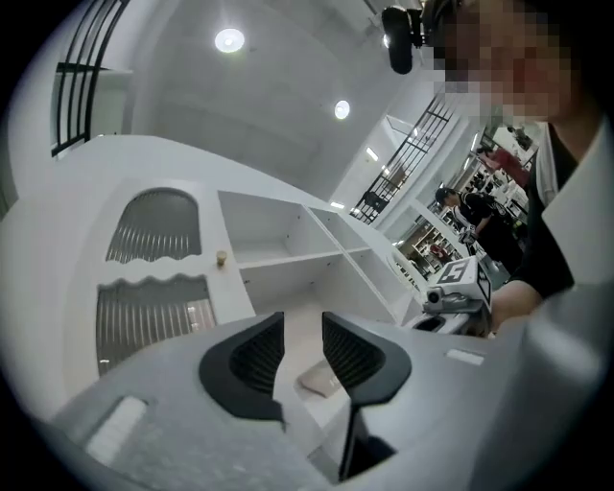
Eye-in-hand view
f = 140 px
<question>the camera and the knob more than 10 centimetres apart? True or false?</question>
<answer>true</answer>
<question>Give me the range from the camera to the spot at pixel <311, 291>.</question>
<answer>63.7 centimetres</answer>
